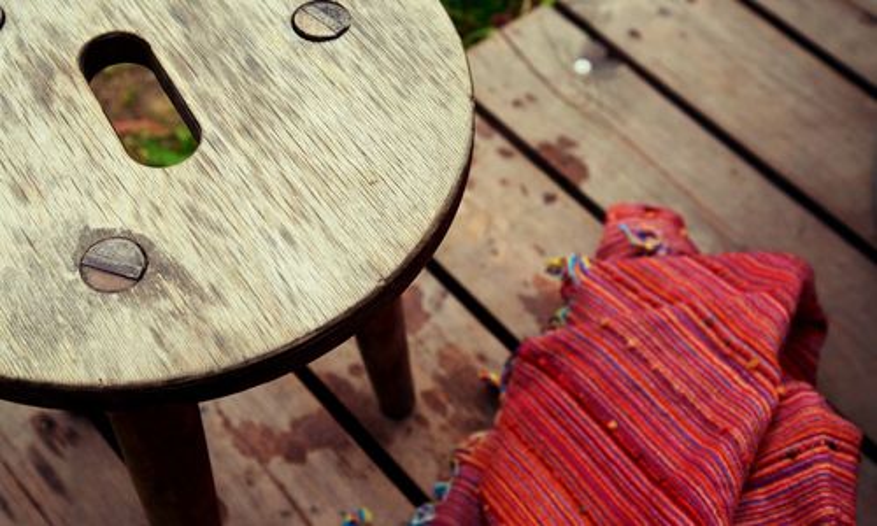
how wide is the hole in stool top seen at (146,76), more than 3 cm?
Yep

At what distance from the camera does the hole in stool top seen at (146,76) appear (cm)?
94.4 cm

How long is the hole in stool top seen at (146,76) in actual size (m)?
0.085 m

